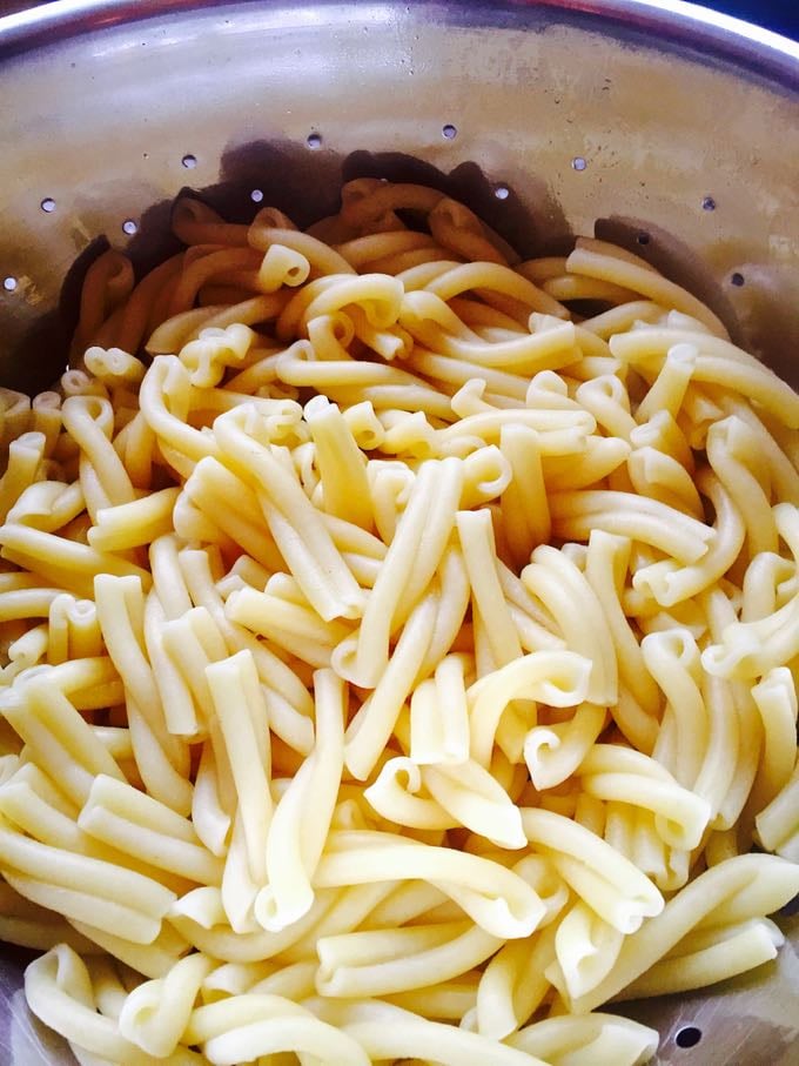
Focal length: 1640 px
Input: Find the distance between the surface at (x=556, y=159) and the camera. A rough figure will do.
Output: 15 inches
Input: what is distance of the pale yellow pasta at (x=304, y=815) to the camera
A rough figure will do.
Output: 13 inches
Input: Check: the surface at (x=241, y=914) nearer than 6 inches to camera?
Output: nope
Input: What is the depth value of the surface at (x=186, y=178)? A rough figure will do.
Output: 15 inches
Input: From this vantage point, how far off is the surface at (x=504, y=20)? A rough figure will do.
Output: 14 inches
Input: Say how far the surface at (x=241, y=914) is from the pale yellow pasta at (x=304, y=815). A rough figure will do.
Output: 1 inch
